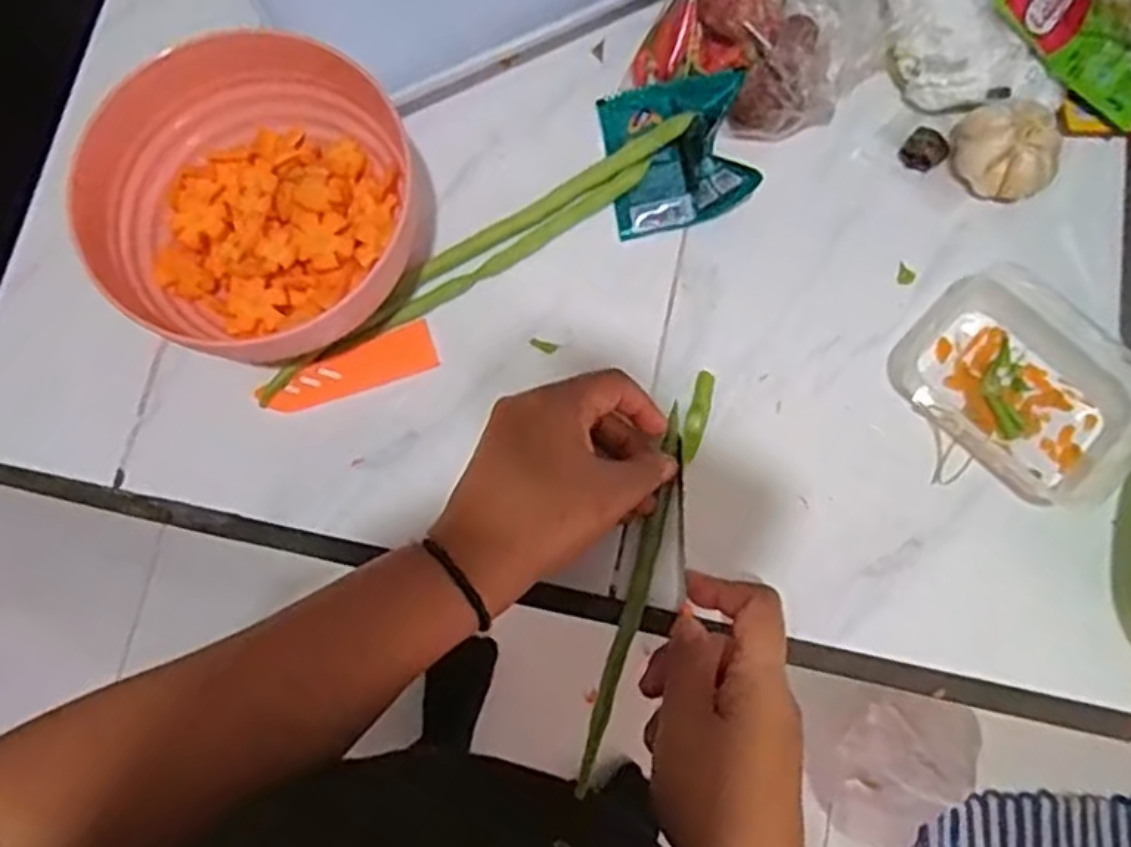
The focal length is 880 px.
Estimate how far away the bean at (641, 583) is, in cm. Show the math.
Opposite edges: (711, 374), (575, 794)
Physical size: about 20.9 cm
Size in pixels = sqrt((711 - 575)^2 + (794 - 374)^2) = 441 px
Depth = focal length * physical size / size in pixels = 880 * 20.9 / 441 = 41.7 cm
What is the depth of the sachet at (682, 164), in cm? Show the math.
Opposite edges: (613, 206), (762, 179)
Physical size: about 7.8 cm
Size in pixels = sqrt((762 - 613)^2 + (206 - 179)^2) = 151 px
Depth = focal length * physical size / size in pixels = 880 * 7.8 / 151 = 45.5 cm
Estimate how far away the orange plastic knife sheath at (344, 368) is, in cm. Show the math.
Opposite edges: (266, 405), (435, 345)
Physical size: about 9.0 cm
Size in pixels = sqrt((435 - 266)^2 + (405 - 345)^2) = 179 px
Depth = focal length * physical size / size in pixels = 880 * 9.0 / 179 = 44.2 cm
